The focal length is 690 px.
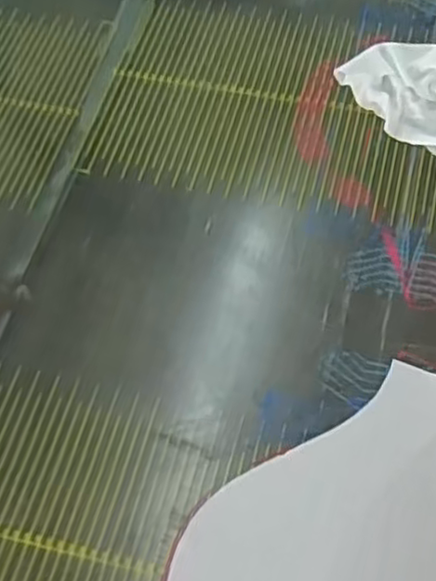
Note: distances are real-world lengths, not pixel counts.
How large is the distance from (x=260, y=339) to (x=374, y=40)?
392 millimetres

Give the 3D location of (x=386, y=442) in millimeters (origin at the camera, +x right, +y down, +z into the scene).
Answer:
(148, 132, 610)

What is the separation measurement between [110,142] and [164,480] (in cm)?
37.2

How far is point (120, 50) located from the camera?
2.799 feet

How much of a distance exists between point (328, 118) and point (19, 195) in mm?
350

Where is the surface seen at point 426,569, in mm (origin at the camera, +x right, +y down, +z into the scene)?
(172, 228, 581)

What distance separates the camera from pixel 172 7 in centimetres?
87.6

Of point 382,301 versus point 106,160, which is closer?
point 382,301

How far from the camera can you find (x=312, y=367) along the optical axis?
25.71 inches

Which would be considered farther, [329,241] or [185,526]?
[329,241]

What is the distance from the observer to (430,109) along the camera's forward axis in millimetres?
731

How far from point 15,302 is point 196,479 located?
0.262m

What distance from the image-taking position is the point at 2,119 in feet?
2.705

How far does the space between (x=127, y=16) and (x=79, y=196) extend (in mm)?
268

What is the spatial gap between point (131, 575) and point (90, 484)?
3.28 inches

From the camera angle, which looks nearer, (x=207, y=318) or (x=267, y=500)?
(x=267, y=500)

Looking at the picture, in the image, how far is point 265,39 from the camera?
818mm

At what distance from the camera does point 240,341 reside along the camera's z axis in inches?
26.54

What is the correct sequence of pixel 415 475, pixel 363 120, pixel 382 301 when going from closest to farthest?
pixel 415 475, pixel 382 301, pixel 363 120

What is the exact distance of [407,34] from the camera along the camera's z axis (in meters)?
0.791

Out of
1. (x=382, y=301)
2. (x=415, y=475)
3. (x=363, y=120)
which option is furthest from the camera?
(x=363, y=120)

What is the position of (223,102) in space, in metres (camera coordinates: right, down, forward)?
(0.006, -0.218, 0.790)

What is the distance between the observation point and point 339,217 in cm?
71.0
